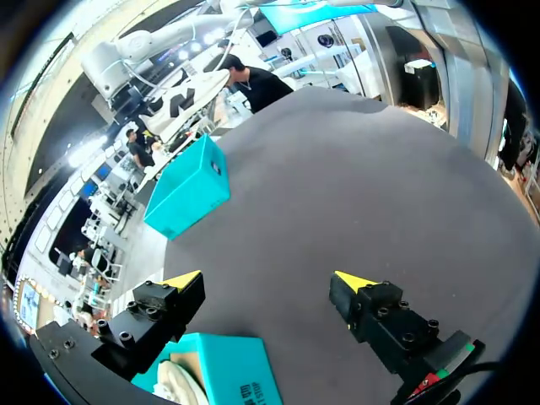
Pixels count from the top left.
Taking depth into account, the spot at (415, 223) and the spot at (140, 227) are four hundred fifty-eight centimetres apart.
Relative to the camera, the spot at (253, 299) is deeper than the spot at (415, 223) by eight centimetres.
From the lens, the spot at (344, 261) is about twenty-seven centimetres away.
Of the spot at (150, 217) and the spot at (140, 227), the camera is farther from the spot at (140, 227).
The actual distance between the spot at (344, 261) and the spot at (414, 266) is close to twelve centimetres.
The z-distance from the camera to the spot at (414, 266) is twenty centimetres.
